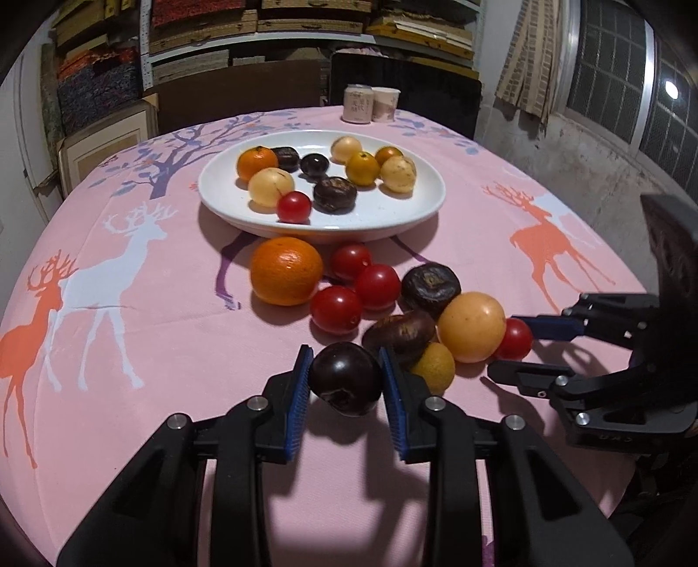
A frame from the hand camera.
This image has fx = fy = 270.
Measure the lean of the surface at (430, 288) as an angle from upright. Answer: 86 degrees
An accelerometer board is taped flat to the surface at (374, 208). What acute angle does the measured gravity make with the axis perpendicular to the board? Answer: 2 degrees
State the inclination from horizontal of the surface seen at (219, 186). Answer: 46 degrees
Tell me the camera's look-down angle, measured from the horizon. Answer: 48 degrees
